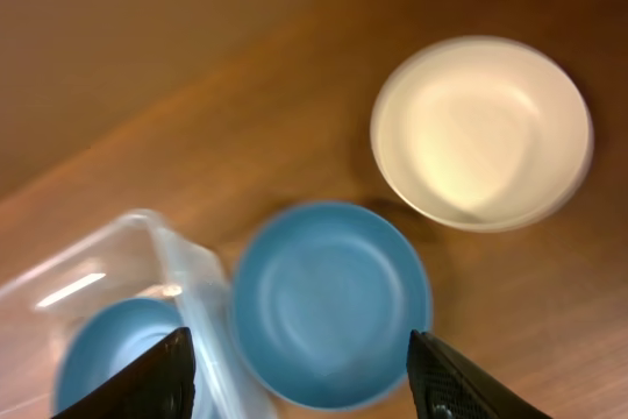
[INFO] sideways move to the outer blue bowl at <330, 304> (centimeters; count right as positive): 2.0
[INFO] finger-to-container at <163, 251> gap (centimeters): 25.6
[INFO] forward reach from the gripper tips to the outer blue bowl at <330, 304> (centimeters): 26.0
[INFO] the cream bowl at <482, 132> approach depth from the fingertips (centimeters): 34.1
[INFO] the cream bowl at <482, 132> lateral position vs fingertips (centimeters; positive means right): 18.7
